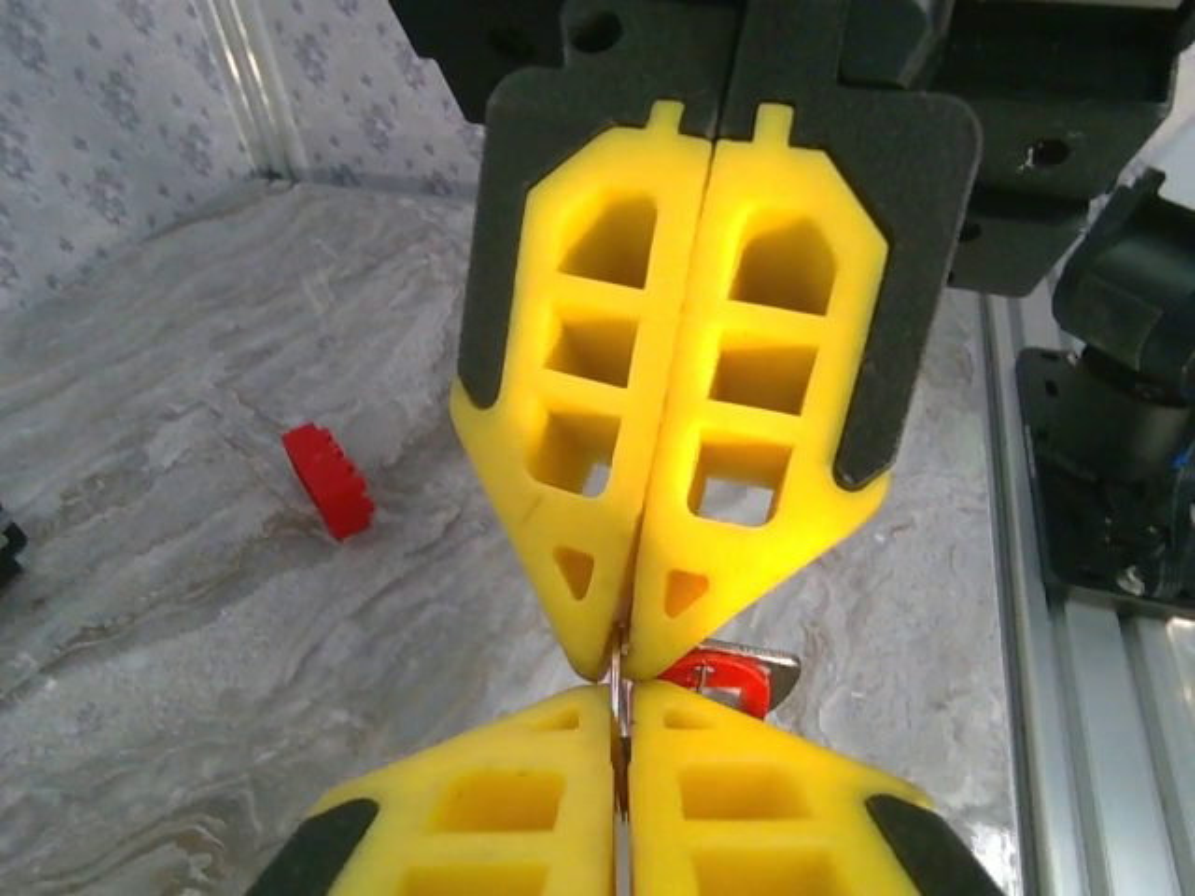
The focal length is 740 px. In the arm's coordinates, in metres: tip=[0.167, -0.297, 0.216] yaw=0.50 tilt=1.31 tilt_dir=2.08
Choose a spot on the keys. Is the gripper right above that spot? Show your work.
Keys: pixel (717, 676)
Going straight down, the gripper lands at: (616, 724)
Offset right in the image ≈ 0.014 m
Offset up in the image ≈ 0.012 m
Image right, in the arm's axes = (cos(yaw), sin(yaw)) = (cos(0.50), sin(0.50)) = (0.878, 0.479)
Image up, in the arm's axes = (-sin(yaw), cos(yaw)) = (-0.479, 0.878)
Move = offset right × image right + offset up × image up = 0.014 × (0.878, 0.479) + 0.012 × (-0.479, 0.878) = (0.007, 0.017) m
Goal = tip + move = (0.167, -0.297) + (0.007, 0.017) = (0.174, -0.280) m
Distance to move = √(0.007² + 0.017²) = 0.018 m
Lined up (within 0.02 m)? 0.018 < 0.02, so yes
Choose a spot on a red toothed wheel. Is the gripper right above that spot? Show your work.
Red toothed wheel: pixel (327, 480)
Going straight down, the gripper lands at: (616, 724)
Offset right in the image ≈ -0.154 m
Offset up in the image ≈ 0.224 m
Image right, in the arm's axes = (cos(yaw), sin(yaw)) = (cos(0.50), sin(0.50)) = (0.878, 0.479)
Image up, in the arm's axes = (-sin(yaw), cos(yaw)) = (-0.479, 0.878)
Move = offset right × image right + offset up × image up = -0.154 × (0.878, 0.479) + 0.224 × (-0.479, 0.878) = (-0.243, 0.123) m
Goal = tip + move = (0.167, -0.297) + (-0.243, 0.123) = (-0.076, -0.174) m
Distance to move = √((-0.243)² + 0.123²) = 0.272 m
Lined up (within 0.02 m)? 0.272 ≥ 0.02, so no
